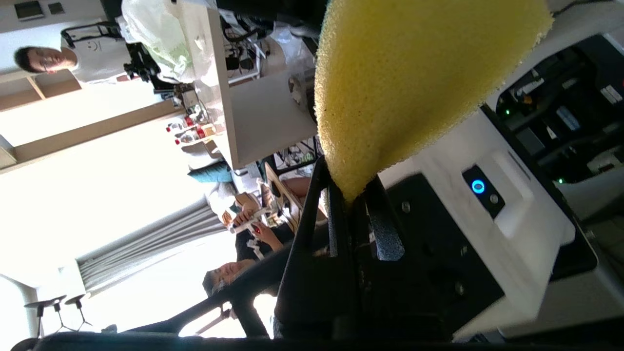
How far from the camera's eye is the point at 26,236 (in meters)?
3.187

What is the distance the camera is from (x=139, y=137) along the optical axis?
341.3 centimetres

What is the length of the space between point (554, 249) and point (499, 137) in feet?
0.483

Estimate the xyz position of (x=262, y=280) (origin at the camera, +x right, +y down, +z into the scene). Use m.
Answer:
(-0.029, 0.059, 0.178)

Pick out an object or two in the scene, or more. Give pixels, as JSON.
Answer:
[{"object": "sponge", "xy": [414, 72]}]

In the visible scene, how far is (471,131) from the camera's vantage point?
0.323 metres

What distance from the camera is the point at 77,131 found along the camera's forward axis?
333.0 cm

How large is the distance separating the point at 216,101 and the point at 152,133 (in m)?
2.436

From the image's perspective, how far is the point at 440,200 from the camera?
204 mm

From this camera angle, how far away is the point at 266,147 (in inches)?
66.97

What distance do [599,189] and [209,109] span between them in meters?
1.555

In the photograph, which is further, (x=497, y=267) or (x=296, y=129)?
(x=296, y=129)

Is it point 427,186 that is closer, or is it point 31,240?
point 427,186

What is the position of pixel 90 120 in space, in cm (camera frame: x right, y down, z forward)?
(-248.3, -62.4, 352.3)

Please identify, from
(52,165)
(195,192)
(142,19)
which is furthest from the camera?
(195,192)

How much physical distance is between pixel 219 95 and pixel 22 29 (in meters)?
2.111

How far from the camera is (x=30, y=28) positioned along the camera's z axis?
92.19 inches

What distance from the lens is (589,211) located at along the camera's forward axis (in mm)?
883
